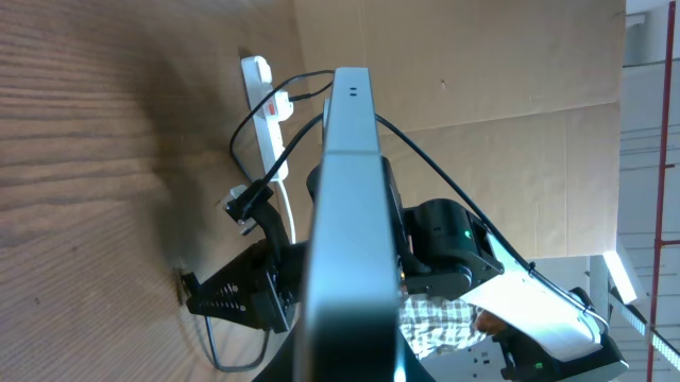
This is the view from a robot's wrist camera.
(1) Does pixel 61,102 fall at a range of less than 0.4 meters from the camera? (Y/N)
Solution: Y
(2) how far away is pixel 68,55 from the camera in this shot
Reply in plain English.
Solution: Pixel 68,55 appears at a camera distance of 0.251 meters.
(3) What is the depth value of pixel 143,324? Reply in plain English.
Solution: Measured from the camera, pixel 143,324 is 0.292 meters away.
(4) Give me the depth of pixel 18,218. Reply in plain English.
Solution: Seen from the camera, pixel 18,218 lies at a depth of 0.206 meters.
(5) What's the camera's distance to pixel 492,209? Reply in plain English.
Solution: Pixel 492,209 sits 0.984 meters from the camera.
